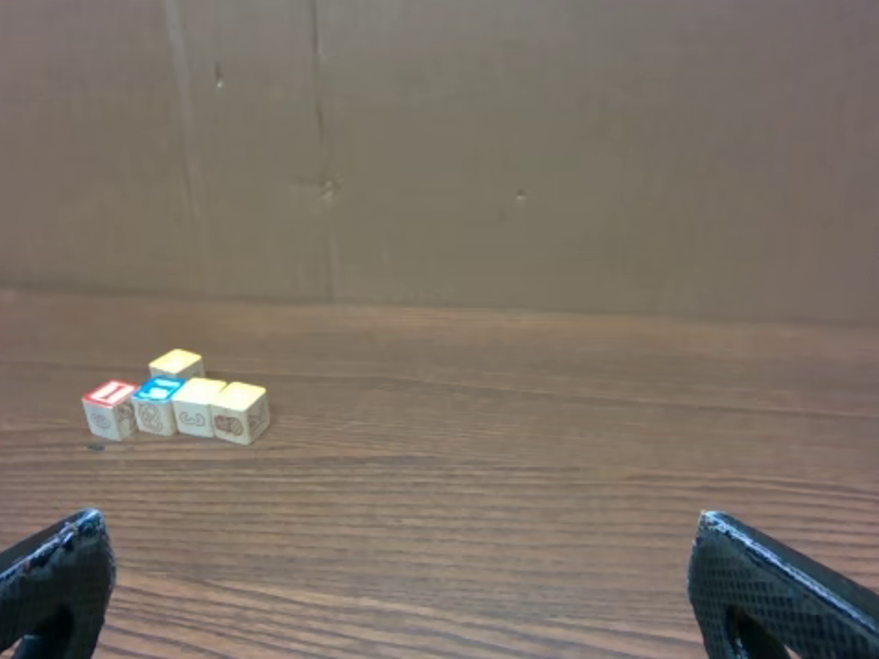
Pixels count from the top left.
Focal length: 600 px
The gap from the gripper tips to the white ice-cream block at <240, 410> is around 33.8cm.
Measured from the fingertips, the pale cube at <178, 364> is 41.5cm away.
